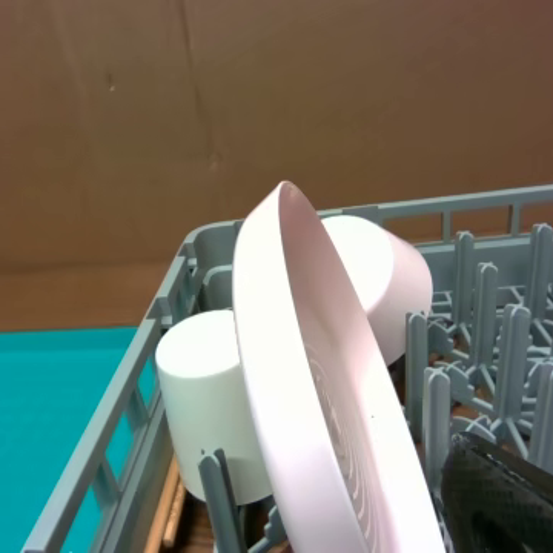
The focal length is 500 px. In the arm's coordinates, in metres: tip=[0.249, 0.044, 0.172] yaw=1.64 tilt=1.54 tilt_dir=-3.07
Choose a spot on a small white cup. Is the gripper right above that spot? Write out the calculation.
Small white cup: at (205, 390)
Spot straight below the gripper: below the image
Gap right in the image ~ -0.016 m
Gap up in the image ~ 0.122 m
Image right, in the arm's axes = (cos(yaw), sin(yaw)) = (cos(1.64), sin(1.64)) = (-0.069, 0.998)
Image up, in the arm's axes = (-sin(yaw), cos(yaw)) = (-0.998, -0.069)
Move = gap right * image right + gap up * image up = -0.016 * (-0.069, 0.998) + 0.122 * (-0.998, -0.069) = (-0.121, -0.024) m
Target = tip + move = (0.249, 0.044) + (-0.121, -0.024) = (0.128, 0.020) m
Distance to move = sqrt((-0.121)**2 + (-0.024)**2) = 0.123 m
Lined up (within 0.02 m)? 0.123 >= 0.02, so no
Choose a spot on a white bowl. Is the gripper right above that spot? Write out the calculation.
White bowl: at (384, 268)
Spot straight below the gripper: below the image
Gap right in the image ~ 0.100 m
Gap up in the image ~ 0.217 m
Image right, in the arm's axes = (cos(yaw), sin(yaw)) = (cos(1.64), sin(1.64)) = (-0.069, 0.998)
Image up, in the arm's axes = (-sin(yaw), cos(yaw)) = (-0.998, -0.069)
Move = gap right * image right + gap up * image up = 0.100 * (-0.069, 0.998) + 0.217 * (-0.998, -0.069) = (-0.223, 0.085) m
Target = tip + move = (0.249, 0.044) + (-0.223, 0.085) = (0.026, 0.129) m
Distance to move = sqrt((-0.223)**2 + 0.085**2) = 0.239 m
Lined up (within 0.02 m)? 0.239 >= 0.02, so no
